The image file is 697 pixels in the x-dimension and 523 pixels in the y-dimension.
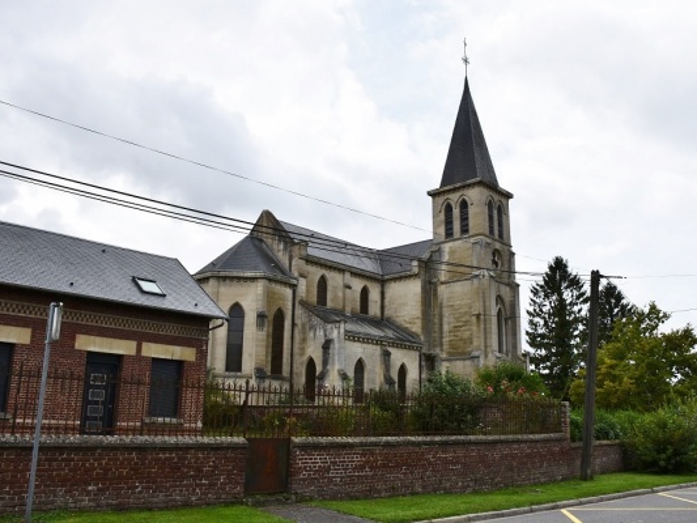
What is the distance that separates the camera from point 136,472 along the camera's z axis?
10903 millimetres

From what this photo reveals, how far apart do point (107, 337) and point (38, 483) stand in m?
9.45

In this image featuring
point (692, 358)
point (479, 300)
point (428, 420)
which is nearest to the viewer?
point (428, 420)

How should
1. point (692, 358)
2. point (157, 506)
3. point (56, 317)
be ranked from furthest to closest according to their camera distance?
point (692, 358) → point (157, 506) → point (56, 317)

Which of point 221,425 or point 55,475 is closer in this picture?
point 55,475

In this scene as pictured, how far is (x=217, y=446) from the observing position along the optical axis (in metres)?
12.0

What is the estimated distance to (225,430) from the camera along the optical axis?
41.2 feet

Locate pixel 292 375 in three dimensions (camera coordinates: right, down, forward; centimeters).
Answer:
(-299, 609, 3434)

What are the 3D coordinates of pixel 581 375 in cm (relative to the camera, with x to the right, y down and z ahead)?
(1404, 690, 3895)

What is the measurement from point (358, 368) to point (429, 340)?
367 inches

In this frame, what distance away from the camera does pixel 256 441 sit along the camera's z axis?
40.9 feet

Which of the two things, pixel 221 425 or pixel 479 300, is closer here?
pixel 221 425

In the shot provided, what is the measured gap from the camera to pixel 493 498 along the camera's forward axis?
14.3 metres

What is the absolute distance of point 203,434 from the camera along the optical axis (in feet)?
40.5

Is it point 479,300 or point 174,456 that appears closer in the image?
point 174,456

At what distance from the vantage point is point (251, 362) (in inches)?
1269

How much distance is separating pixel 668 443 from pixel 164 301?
671 inches

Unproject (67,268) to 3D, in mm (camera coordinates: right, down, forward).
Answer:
(-8495, 219, 19508)

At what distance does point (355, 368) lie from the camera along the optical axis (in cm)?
3441

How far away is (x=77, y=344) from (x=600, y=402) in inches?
1009

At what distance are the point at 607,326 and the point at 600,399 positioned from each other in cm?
2737

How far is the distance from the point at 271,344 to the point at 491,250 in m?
18.0

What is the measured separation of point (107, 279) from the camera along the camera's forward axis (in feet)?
65.7
